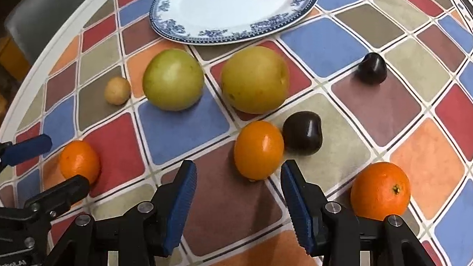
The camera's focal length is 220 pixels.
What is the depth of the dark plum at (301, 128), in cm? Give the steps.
Real span ≈ 2.9 cm
Endpoints: (300, 111), (304, 155)
Apparent span = √((304 − 300)² + (155 − 111)²) = 44 px
Depth = focal length × real span ÷ apparent span = 220 × 2.9 ÷ 44 = 14.5 cm
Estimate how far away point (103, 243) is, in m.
0.061
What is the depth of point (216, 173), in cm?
15.1
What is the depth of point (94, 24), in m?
0.303
